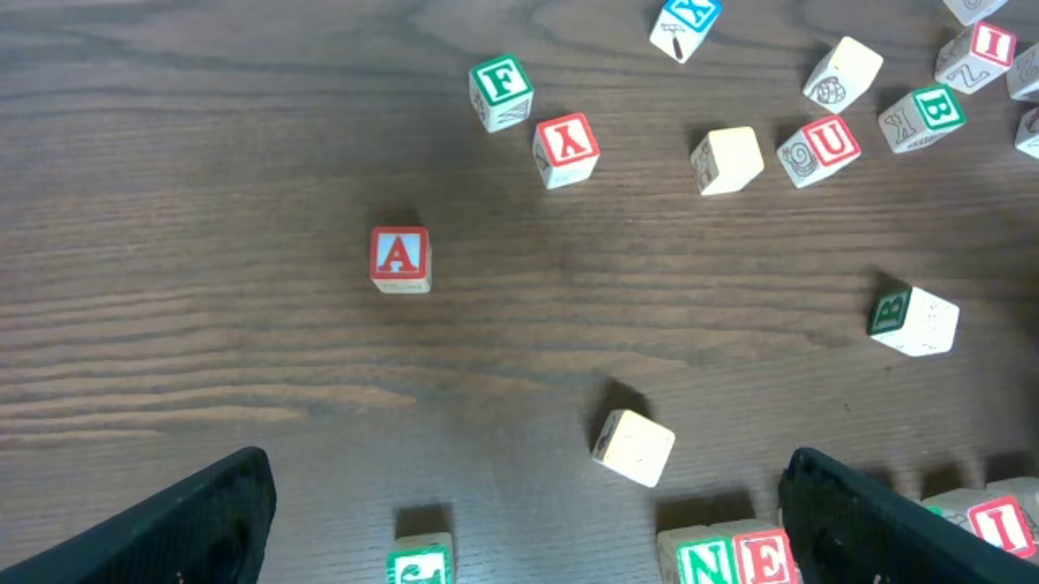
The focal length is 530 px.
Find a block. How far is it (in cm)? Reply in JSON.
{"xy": [846, 72], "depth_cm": 34.2}
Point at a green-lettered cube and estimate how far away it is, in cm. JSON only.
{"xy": [914, 317], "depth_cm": 30.3}
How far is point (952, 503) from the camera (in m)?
0.292
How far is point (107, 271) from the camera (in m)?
0.301
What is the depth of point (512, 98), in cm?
31.5
